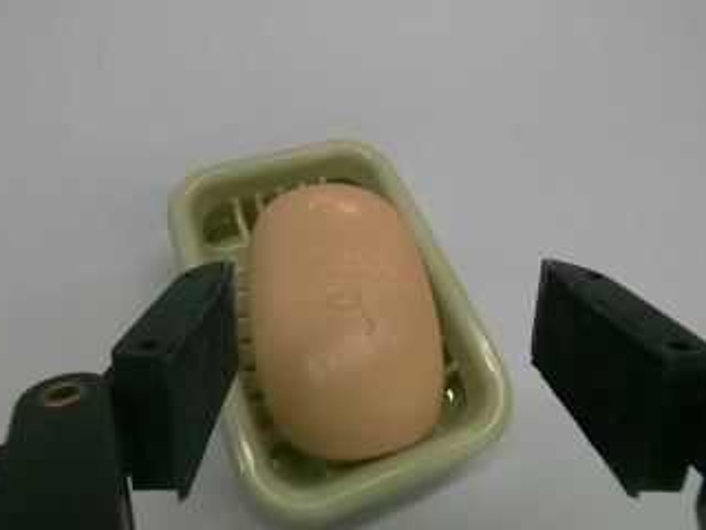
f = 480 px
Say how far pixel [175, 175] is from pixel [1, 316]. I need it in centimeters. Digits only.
8.5
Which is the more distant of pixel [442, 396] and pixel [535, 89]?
pixel [535, 89]
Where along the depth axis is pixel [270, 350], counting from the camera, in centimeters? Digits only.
13.1
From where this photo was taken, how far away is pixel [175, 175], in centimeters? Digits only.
20.6
